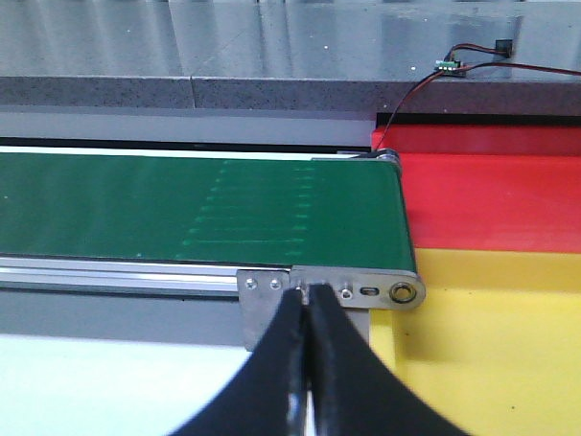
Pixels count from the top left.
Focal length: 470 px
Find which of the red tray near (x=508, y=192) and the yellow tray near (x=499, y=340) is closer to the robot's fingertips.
the yellow tray
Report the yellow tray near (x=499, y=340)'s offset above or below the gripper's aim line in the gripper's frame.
down: 13.5 cm
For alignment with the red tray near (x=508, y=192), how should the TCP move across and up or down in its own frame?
right: 20.7 cm, down: 10.0 cm
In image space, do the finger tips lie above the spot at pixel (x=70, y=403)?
yes
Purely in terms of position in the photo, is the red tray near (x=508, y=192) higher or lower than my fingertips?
higher
